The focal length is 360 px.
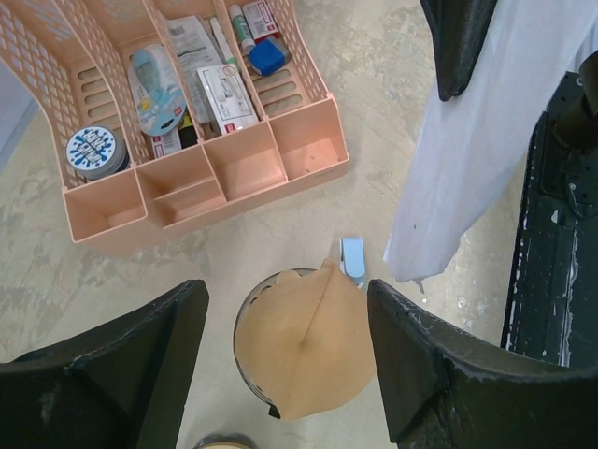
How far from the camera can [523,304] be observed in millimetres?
439

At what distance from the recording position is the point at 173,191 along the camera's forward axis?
1.529 ft

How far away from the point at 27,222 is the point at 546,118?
0.733 metres

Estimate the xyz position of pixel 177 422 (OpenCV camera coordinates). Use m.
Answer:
(-0.040, 0.063, 0.116)

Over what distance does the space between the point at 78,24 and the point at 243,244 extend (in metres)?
0.314

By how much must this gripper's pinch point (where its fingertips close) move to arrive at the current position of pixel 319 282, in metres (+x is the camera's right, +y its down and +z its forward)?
(0.020, 0.018, 0.138)

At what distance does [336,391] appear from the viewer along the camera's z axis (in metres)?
0.256

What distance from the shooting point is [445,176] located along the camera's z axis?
0.136 m

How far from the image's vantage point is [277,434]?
40.6 centimetres

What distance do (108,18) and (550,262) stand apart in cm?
67.0

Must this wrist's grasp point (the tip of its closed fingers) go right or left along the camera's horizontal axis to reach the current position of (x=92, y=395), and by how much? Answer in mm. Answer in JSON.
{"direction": "left", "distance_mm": 32}

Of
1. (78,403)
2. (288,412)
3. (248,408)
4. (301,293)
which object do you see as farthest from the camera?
(248,408)

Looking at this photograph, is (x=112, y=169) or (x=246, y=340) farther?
(x=112, y=169)

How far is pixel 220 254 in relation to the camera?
1.532 feet

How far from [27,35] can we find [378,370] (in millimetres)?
581

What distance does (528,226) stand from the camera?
46.6 centimetres

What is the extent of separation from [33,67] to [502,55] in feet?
1.731

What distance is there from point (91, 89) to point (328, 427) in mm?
571

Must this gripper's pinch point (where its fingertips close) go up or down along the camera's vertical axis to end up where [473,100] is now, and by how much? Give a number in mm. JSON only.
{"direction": "up", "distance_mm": 66}

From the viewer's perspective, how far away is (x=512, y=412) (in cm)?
5.0

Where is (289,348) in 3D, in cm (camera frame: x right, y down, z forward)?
(-1.3, 10.4, 31.4)

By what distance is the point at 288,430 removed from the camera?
0.407m

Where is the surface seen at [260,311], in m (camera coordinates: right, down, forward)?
(-0.033, 0.062, 0.273)

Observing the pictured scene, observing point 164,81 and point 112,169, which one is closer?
point 112,169

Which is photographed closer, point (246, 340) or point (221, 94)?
point (246, 340)

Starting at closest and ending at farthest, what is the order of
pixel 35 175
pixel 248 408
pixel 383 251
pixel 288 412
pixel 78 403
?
pixel 78 403 < pixel 288 412 < pixel 248 408 < pixel 383 251 < pixel 35 175

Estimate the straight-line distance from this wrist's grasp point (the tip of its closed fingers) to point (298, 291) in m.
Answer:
0.138
